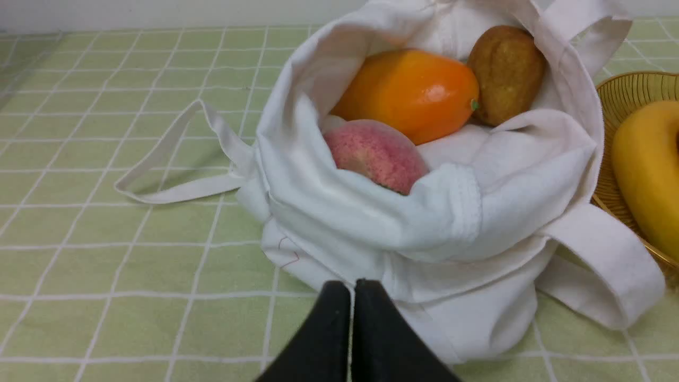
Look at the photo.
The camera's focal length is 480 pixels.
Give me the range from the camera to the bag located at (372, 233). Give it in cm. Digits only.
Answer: 20.0
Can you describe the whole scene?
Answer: A white cloth bag holding several fruit-like items sits on a green tablecloth with a grid of white lines. At the right edge is part of a gold-coloured bowl with something yellow in it. The dark fingers of a gripper reach in from the bottom of the picture.
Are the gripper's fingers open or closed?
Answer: The gripper looks closed, or very nearly so, with its two dark fingers close together.
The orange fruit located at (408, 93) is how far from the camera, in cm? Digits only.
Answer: 30.1
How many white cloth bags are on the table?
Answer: There is one white cloth bag.
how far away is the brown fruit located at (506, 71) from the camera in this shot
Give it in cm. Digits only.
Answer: 30.5
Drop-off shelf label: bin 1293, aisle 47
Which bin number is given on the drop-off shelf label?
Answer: Bin 1293
